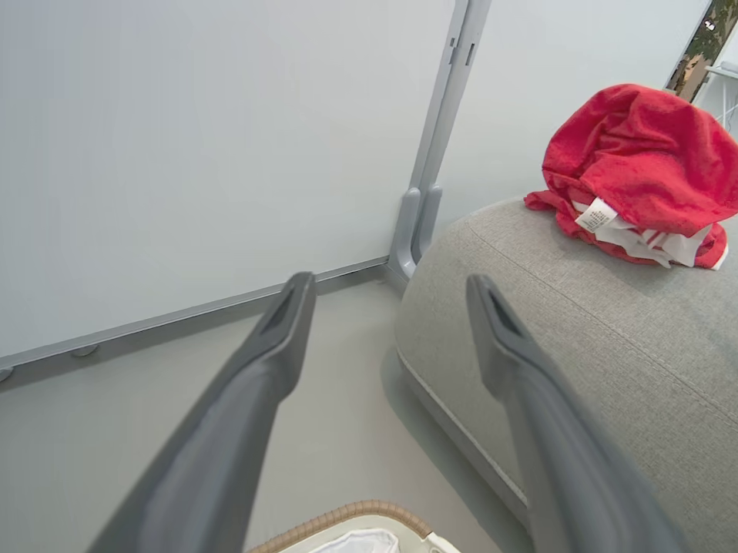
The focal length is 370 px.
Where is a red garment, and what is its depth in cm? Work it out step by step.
Position in the image: (644, 152)
Edge pixels: (557, 132), (725, 219)
Span in the image = √((725 - 557)² + (219 - 132)²) = 189 px
Real span ≈ 17.7 cm
Distance from the camera = focal length · real span / span in the image = 370 · 17.7 / 189 = 34.7 cm
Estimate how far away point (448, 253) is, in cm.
45.5
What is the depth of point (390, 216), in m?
0.75
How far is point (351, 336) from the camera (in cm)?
70.2
